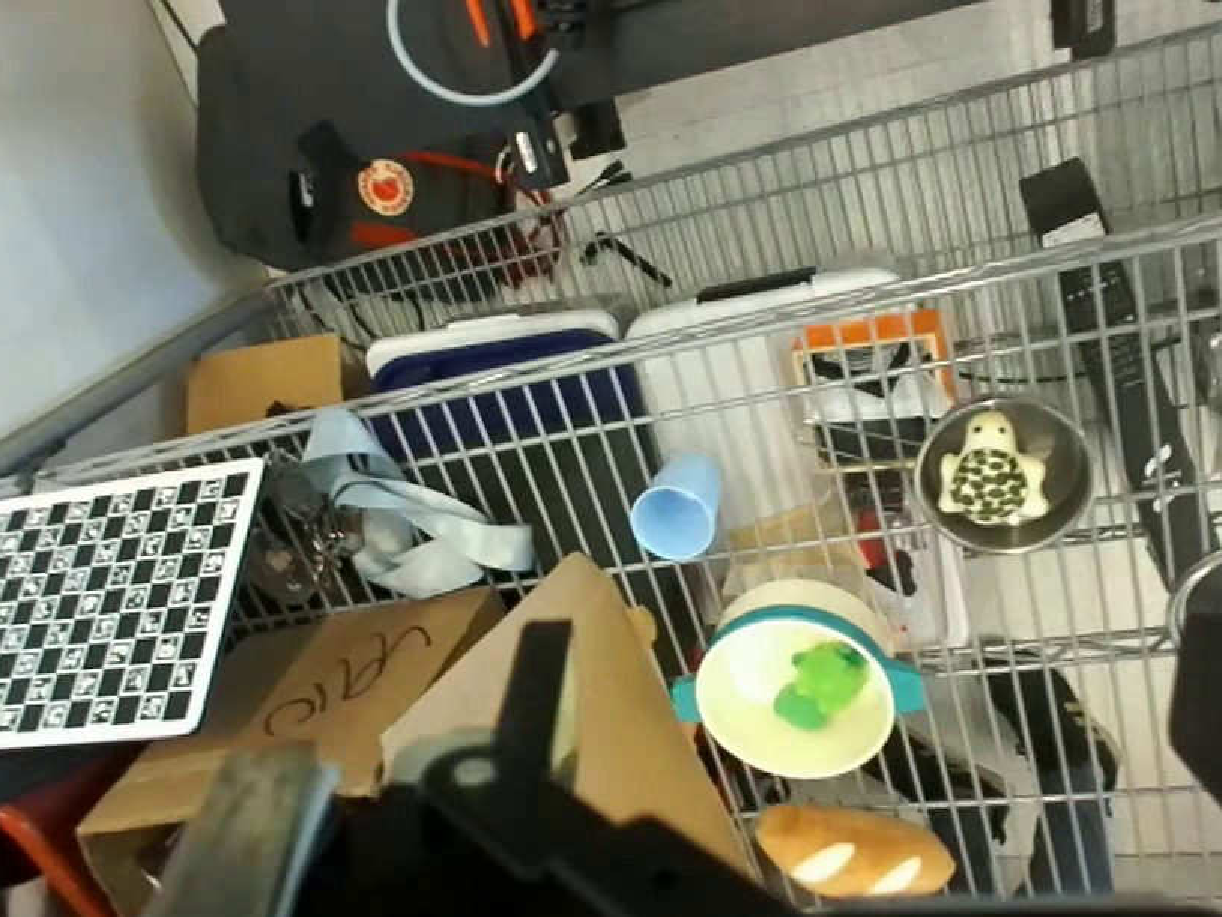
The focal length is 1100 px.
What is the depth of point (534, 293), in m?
1.396
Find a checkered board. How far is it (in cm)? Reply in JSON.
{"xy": [59, 611], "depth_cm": 78.0}
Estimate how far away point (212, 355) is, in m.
1.292
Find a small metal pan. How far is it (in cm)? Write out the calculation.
Location: (1063, 468)
Opposite edges: (924, 502), (1086, 448)
Size in pixels = √((1086 − 924)² + (502 − 448)²) = 171 px
Real size ≈ 9.3 cm
Distance = focal length × real size / size in pixels = 1100 × 9.3 / 171 = 59.8 cm
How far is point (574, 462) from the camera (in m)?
0.752
